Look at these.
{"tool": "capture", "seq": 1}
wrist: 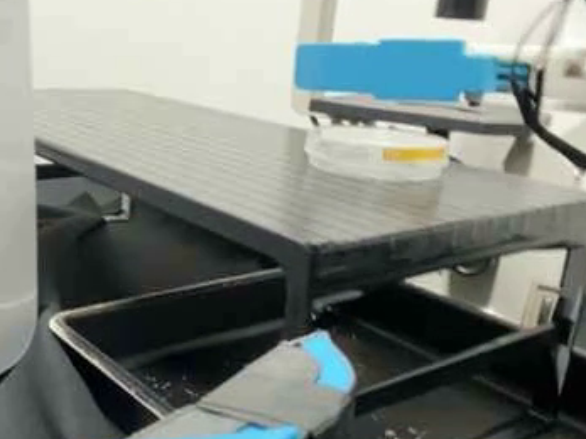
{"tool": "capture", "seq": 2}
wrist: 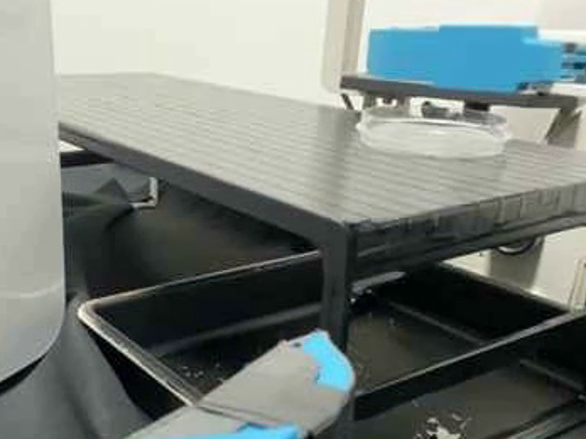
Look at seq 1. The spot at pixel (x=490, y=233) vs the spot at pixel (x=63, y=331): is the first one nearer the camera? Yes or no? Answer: yes
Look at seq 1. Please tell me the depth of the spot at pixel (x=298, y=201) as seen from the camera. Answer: 38.4 centimeters
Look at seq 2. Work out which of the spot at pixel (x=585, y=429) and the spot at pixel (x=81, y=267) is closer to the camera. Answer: the spot at pixel (x=585, y=429)
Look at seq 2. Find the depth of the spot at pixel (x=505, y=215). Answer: 35.4 centimeters
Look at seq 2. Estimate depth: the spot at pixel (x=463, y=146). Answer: 43.9 centimeters
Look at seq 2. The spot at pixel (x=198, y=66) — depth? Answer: 131.4 centimeters
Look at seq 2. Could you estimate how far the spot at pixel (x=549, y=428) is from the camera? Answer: 45.2 centimeters
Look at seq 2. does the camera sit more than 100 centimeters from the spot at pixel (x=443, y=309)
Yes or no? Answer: no
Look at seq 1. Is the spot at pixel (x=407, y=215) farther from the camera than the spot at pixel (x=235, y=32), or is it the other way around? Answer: the spot at pixel (x=235, y=32)
